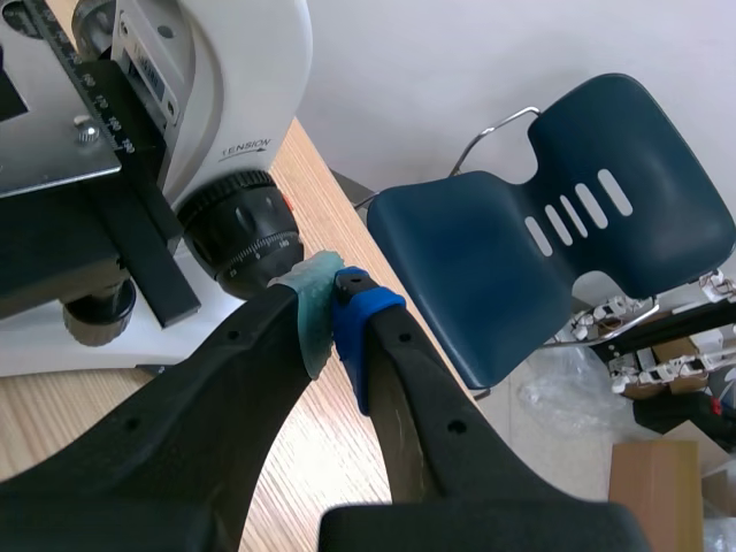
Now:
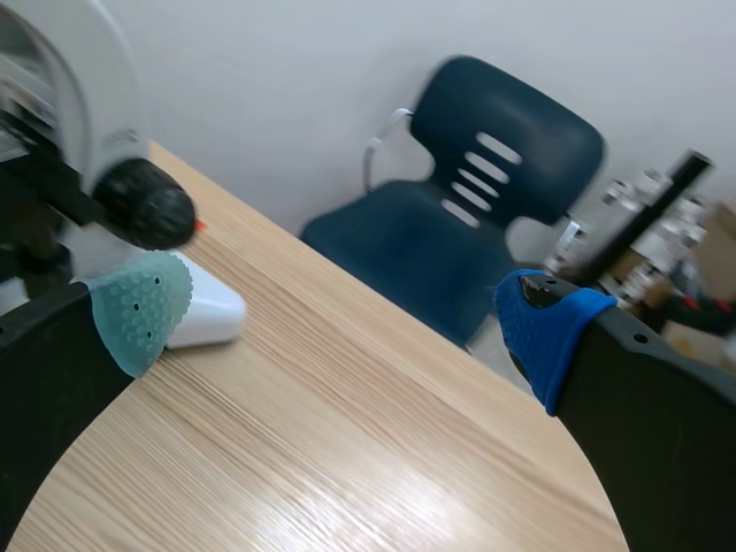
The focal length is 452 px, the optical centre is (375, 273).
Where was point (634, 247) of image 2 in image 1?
[692, 337]
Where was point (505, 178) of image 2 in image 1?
[603, 223]
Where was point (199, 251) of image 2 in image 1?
hidden
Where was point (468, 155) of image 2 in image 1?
[579, 186]
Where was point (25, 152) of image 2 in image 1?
[115, 167]
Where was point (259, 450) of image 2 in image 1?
[265, 529]
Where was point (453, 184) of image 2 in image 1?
[547, 207]
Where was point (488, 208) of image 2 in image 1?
[569, 243]
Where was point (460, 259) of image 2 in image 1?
[520, 288]
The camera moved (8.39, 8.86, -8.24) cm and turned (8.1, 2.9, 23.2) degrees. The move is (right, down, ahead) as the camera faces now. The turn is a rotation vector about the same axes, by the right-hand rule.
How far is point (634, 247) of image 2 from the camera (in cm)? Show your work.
In image 1: (692, 337)
Lens distortion: small
Corrected for the turn = (692, 337) rotated by (-8.1, -2.9, -23.2) degrees = (674, 274)
Parallax in x = 674 - 634 = 40 px
Pixels from centre = 674 - 375 = 299 px
Depth = (focal length * move right - pixels from centre * move ahead) / parallax = (452 * 8.39 - 299 * (-8.24)) / 40 = (3792.28 - (-2463.76)) / 40 = 6256.04 / 40 = 156.4 cm
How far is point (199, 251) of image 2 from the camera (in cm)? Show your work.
In image 1: hidden, so can't triangulate
Depth by eye: about 46.5 cm
